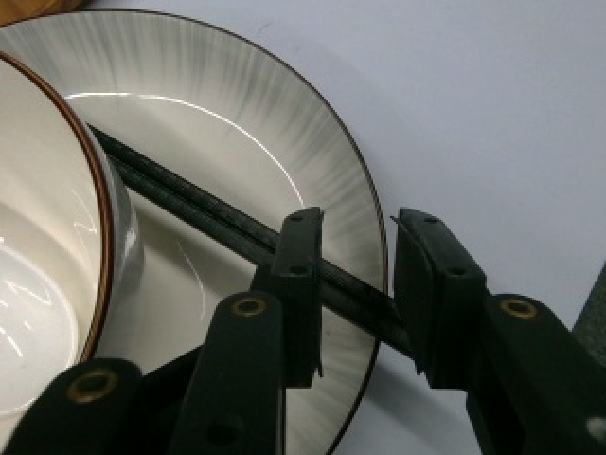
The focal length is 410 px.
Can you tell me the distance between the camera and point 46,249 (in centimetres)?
13.1

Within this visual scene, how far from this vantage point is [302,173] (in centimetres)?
14.7

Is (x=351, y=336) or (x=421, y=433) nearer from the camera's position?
(x=351, y=336)

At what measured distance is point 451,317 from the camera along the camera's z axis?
0.07 m

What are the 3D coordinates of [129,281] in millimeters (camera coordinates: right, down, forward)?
(-37, 12, 90)

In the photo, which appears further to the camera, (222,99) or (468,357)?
(222,99)

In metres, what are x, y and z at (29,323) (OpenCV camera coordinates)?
(-0.075, 0.026, 0.116)

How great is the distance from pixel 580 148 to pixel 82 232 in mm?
197

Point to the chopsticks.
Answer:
(207, 215)

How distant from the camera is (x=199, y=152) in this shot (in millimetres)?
155

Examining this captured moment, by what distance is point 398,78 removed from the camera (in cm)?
17.9

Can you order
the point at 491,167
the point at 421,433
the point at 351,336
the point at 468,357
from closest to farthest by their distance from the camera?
the point at 468,357 < the point at 351,336 < the point at 421,433 < the point at 491,167

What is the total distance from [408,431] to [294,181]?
0.10m

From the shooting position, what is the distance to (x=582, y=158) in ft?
0.57

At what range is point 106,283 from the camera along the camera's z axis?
7.5cm

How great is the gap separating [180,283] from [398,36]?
0.470ft

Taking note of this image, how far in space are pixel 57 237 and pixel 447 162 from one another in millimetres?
145

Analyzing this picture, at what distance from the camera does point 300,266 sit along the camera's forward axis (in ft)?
0.26
